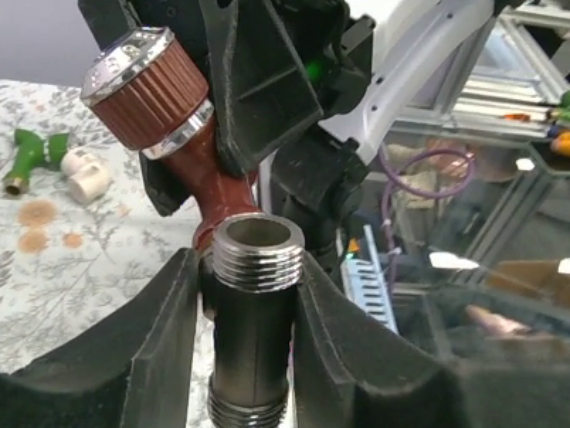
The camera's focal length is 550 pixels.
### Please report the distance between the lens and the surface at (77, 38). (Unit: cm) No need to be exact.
75 centimetres.

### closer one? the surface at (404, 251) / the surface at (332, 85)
The surface at (332, 85) is closest.

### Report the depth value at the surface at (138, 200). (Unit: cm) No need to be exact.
Around 62 centimetres.

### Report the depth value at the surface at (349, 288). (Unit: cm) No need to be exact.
I'd estimate 59 centimetres.

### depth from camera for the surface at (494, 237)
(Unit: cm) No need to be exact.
Close to 70 centimetres.

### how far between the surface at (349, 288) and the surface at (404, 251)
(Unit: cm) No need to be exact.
Just about 10 centimetres.

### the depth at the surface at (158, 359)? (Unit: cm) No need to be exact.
Roughly 8 centimetres from the viewpoint.

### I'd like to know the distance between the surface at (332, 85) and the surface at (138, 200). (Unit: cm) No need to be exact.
Approximately 33 centimetres.

